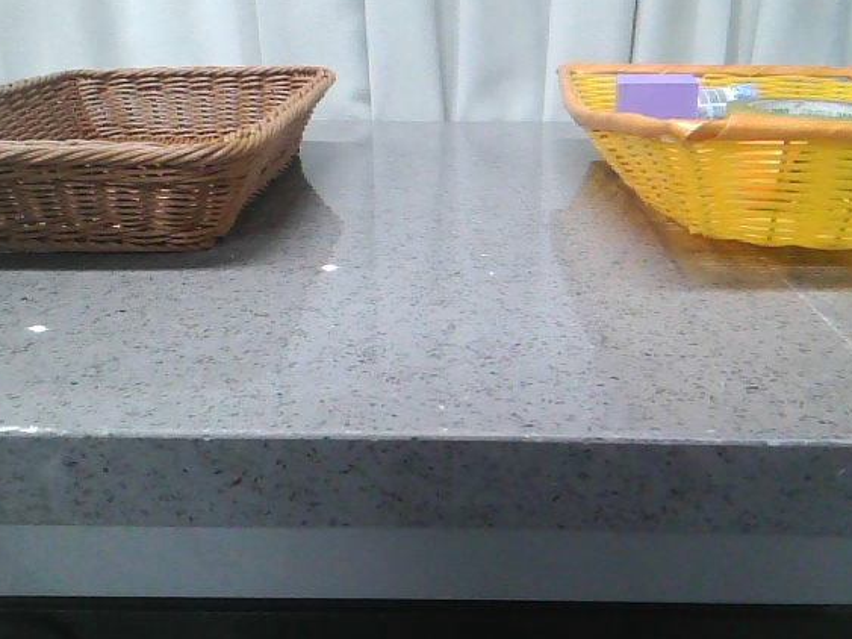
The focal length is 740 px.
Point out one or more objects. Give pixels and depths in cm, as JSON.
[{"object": "yellow tape roll", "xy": [790, 108], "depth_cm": 57.4}, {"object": "brown wicker basket", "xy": [80, 158], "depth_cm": 35.9}, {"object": "white curtain", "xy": [398, 44], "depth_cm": 79.7}, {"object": "small blue labelled packet", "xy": [710, 103], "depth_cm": 64.0}, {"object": "purple box", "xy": [660, 94], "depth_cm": 56.8}]
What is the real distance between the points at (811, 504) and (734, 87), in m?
0.53
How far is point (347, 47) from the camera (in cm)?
81.0
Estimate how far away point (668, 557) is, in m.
0.29
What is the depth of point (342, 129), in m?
0.84
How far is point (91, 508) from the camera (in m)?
0.26
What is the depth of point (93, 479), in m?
0.26
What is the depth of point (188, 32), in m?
0.82
